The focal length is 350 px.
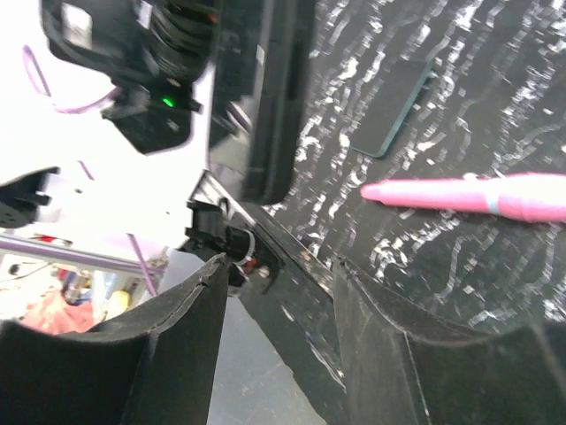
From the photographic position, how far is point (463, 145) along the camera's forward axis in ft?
1.34

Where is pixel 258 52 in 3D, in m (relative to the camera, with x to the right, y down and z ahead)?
(-0.009, -0.057, 0.120)

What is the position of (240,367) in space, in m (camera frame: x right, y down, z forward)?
(-0.071, 0.250, 0.574)

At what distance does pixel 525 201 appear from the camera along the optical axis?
309 millimetres

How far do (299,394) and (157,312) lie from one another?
451mm

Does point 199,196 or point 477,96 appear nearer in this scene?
point 477,96

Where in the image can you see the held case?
[270, 97]

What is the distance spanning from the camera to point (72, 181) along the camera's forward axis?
0.45 m

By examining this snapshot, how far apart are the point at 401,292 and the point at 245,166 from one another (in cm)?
34.1

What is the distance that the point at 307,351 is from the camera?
1.593ft

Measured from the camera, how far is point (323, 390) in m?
0.45

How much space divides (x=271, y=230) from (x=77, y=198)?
0.31 metres

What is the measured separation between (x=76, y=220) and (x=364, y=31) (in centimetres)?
54.5

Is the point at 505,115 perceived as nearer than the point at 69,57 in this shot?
No

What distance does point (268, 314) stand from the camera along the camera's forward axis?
56.3cm

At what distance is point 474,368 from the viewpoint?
1.76 inches

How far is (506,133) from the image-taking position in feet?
1.24

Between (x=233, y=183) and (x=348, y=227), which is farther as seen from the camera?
(x=348, y=227)
